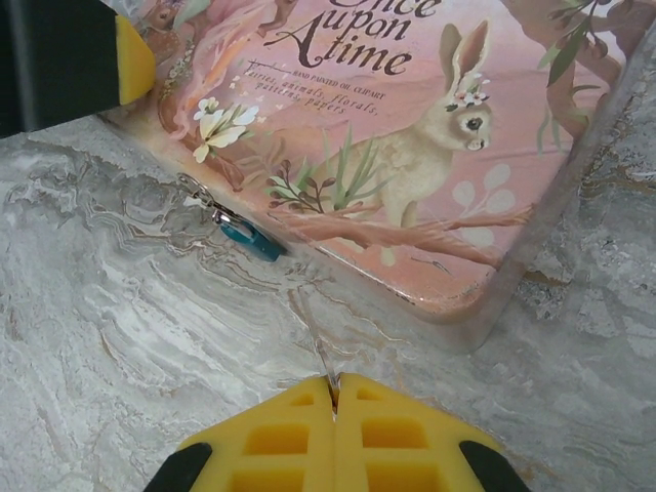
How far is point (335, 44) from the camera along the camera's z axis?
156 mm

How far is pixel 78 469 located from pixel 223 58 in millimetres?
236

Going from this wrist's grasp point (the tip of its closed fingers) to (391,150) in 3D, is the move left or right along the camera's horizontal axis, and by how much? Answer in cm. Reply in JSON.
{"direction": "right", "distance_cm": 1.8}

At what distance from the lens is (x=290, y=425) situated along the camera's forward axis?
0.072m

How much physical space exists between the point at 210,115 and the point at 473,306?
129 millimetres

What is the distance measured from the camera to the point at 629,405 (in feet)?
0.494

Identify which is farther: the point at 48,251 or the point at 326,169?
the point at 48,251

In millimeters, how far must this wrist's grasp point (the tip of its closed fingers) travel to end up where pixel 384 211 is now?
54

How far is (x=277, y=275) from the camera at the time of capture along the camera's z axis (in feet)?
0.749

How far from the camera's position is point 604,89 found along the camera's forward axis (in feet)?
0.343

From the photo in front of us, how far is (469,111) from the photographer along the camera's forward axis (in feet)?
0.393

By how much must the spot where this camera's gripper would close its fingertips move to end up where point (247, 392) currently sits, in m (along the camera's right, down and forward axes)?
(-0.044, 0.040, 0.114)

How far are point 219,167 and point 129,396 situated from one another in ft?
0.523

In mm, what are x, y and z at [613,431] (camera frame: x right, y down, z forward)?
(107, 69, 149)

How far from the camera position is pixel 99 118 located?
8.07 inches

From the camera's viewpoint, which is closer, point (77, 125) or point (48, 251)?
point (48, 251)

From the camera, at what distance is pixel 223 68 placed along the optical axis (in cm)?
17.8

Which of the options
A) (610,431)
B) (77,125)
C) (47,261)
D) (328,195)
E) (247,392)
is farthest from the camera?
(77,125)

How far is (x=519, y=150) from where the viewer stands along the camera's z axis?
0.350ft

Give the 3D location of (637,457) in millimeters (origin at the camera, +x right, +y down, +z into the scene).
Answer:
(112, 77, 144)

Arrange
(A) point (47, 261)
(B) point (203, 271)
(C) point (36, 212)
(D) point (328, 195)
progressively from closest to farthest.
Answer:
(D) point (328, 195) < (B) point (203, 271) < (A) point (47, 261) < (C) point (36, 212)

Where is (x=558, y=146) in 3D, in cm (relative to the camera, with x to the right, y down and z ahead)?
(5.9, -2.6, 10.2)

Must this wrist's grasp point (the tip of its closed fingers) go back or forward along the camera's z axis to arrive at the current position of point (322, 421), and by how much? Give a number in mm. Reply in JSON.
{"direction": "back", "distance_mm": 23}

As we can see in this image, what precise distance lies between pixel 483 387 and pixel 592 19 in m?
0.138

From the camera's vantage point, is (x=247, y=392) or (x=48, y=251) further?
(x=48, y=251)

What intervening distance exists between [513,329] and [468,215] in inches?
3.65
